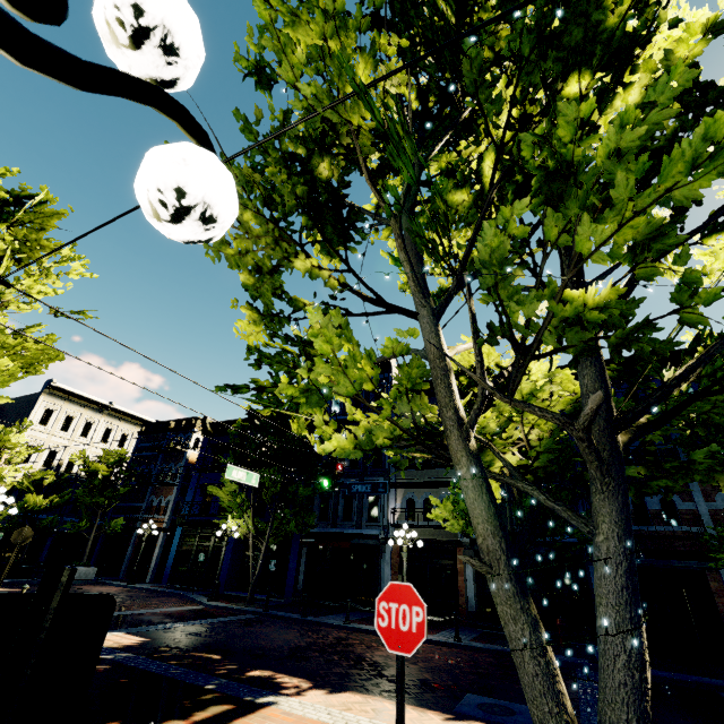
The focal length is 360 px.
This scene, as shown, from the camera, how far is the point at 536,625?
85.5 inches

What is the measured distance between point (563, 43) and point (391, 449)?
11.1ft

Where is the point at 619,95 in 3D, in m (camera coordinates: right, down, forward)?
(1.79, -1.85, 2.52)

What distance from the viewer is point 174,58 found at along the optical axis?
2.98ft

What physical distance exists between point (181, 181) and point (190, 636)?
1413 centimetres

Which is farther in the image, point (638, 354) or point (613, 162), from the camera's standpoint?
point (638, 354)

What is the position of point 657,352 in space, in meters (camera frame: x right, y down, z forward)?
(1.31, -0.04, 1.60)

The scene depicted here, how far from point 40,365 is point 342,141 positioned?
10.8 meters

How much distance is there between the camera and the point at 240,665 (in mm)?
8438

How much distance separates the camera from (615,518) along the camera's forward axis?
2.29m

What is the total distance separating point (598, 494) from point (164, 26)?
306 cm

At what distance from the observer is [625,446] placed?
8.53 ft

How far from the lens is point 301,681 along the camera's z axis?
7672 mm

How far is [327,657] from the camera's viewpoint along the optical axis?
381 inches

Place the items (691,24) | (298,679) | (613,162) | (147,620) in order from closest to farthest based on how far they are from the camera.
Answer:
(613,162) < (691,24) < (298,679) < (147,620)

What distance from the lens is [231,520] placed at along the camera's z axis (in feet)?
62.2

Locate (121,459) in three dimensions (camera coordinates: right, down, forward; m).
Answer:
(-16.81, 6.84, 25.31)

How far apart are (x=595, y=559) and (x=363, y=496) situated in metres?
19.9

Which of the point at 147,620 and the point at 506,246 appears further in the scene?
the point at 147,620

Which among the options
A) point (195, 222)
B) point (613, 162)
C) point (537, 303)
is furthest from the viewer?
point (537, 303)

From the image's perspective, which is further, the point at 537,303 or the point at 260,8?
the point at 260,8

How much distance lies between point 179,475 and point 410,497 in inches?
744

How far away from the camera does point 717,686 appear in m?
9.27
